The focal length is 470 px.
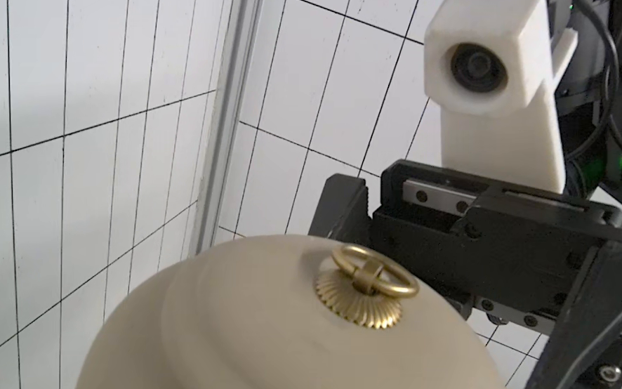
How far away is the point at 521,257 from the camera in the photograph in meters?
0.173

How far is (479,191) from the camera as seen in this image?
0.604 feet

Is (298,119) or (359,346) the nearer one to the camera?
(359,346)

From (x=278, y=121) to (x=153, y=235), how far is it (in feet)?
0.767

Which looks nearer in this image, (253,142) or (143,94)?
(143,94)

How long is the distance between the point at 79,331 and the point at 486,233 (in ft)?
1.539

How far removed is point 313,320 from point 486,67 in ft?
0.273

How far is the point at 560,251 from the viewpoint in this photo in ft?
0.545

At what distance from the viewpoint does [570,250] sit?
0.539 feet

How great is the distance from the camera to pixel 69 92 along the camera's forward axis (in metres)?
0.376

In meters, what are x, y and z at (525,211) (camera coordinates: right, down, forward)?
(0.074, 0.007, 0.170)

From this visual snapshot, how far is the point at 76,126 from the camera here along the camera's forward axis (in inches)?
15.59

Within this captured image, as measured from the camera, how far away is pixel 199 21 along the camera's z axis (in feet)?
1.830

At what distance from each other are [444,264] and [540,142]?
54mm

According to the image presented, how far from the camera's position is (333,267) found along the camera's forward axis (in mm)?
100

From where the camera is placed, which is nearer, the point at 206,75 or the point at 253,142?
the point at 206,75

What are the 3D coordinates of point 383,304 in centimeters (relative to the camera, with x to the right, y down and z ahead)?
(1.5, 2.1, 9.5)

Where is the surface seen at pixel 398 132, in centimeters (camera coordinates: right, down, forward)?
(11.7, -7.1, 66.6)

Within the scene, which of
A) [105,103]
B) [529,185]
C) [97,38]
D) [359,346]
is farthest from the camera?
[105,103]

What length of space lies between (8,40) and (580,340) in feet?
1.126

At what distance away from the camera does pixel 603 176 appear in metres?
0.231

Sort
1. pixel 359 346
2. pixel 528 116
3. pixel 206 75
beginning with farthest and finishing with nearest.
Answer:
pixel 206 75
pixel 528 116
pixel 359 346

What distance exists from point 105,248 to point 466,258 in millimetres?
424
